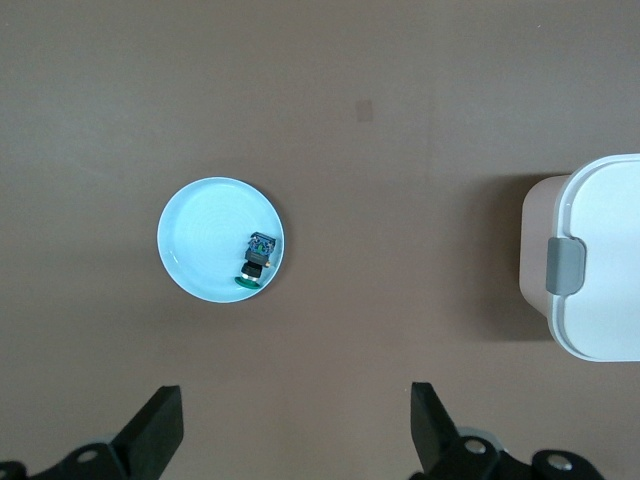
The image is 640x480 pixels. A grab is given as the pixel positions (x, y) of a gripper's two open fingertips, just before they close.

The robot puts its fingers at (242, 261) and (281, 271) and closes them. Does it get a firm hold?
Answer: Yes

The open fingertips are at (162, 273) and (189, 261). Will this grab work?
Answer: Yes

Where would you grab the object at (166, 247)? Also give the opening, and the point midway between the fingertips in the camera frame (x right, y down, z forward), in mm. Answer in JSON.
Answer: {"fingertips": [[239, 262], [290, 243]], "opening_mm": 81, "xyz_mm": [-85, 13, 570]}

